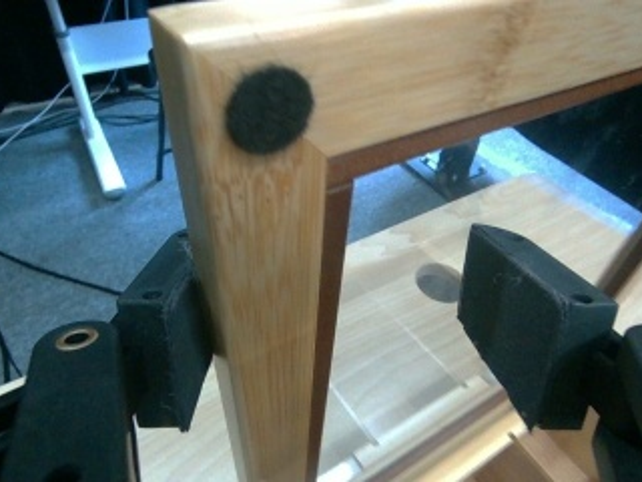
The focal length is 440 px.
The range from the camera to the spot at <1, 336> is 0.99 meters.
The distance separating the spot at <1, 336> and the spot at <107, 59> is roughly 0.96 meters.
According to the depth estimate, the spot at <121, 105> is 1.75 meters from the camera.
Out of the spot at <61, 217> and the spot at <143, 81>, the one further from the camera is the spot at <143, 81>.
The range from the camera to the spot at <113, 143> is 1.56 meters.
